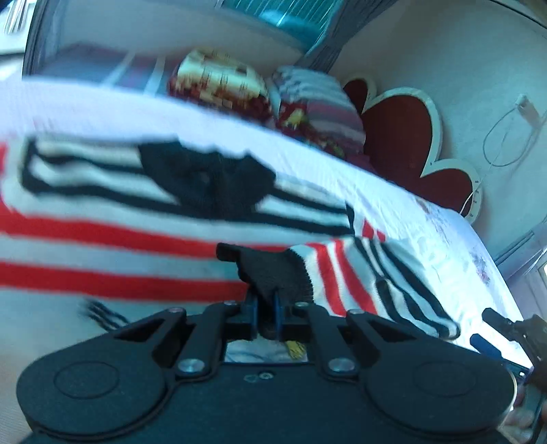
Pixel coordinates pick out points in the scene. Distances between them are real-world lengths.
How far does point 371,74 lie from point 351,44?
10.86 inches

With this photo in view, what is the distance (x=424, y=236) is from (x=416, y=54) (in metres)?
1.565

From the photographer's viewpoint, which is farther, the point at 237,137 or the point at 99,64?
the point at 99,64

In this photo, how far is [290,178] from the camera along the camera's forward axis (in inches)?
11.85

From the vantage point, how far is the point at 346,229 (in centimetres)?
29.2

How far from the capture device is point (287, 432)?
40 millimetres

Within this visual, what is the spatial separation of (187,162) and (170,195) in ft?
0.168

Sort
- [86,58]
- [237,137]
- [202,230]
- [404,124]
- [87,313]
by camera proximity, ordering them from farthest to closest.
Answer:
[404,124], [86,58], [237,137], [202,230], [87,313]

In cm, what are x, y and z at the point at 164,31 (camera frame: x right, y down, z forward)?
(-61.2, -118.9, 106.7)

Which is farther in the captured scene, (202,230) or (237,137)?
(237,137)

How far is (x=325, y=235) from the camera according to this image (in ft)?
0.874

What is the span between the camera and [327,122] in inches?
46.48

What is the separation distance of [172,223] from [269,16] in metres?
1.845

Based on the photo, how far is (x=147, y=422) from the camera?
0.039 meters

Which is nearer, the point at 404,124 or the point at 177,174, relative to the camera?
the point at 177,174

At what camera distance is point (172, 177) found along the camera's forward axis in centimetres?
20.6

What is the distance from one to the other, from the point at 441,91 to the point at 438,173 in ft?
1.816

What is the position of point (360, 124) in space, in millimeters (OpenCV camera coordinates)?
(517, -587, 1245)

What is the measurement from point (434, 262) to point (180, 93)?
106.1 centimetres

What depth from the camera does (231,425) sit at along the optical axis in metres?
0.042

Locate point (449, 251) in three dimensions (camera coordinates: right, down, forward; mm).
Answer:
(452, 51, 507)

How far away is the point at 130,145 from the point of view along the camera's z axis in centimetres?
20.2

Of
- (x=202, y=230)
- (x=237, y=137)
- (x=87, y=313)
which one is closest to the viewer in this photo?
(x=87, y=313)
